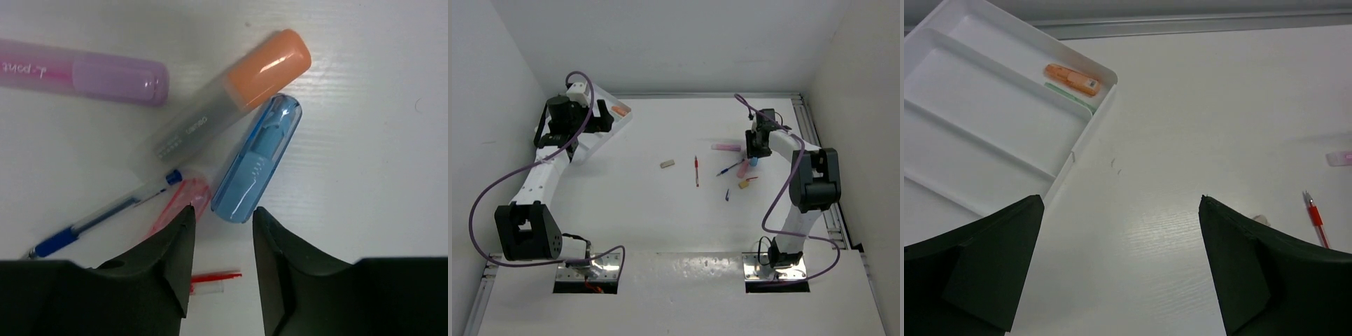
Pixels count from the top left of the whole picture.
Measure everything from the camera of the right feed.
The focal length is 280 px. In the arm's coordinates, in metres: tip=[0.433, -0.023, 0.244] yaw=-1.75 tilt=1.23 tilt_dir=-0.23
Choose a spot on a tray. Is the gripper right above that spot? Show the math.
Tray: at (974, 120)
Where the gripper would land: (1101, 243)
Offset right in the image ≈ -0.181 m
Offset up in the image ≈ 0.163 m
Image right, in the arm's axes = (cos(yaw), sin(yaw)) = (cos(-1.75), sin(-1.75)) = (-0.178, -0.984)
Image up, in the arm's axes = (-sin(yaw), cos(yaw)) = (0.984, -0.178)
Move = offset right × image right + offset up × image up = -0.181 × (-0.178, -0.984) + 0.163 × (0.984, -0.178) = (0.193, 0.149) m
Target = tip + move = (0.433, -0.023) + (0.193, 0.149) = (0.626, 0.126) m
Distance to move = √(0.193² + 0.149²) = 0.244 m
Lined up (within 0.02 m)? 0.244 ≥ 0.02, so no
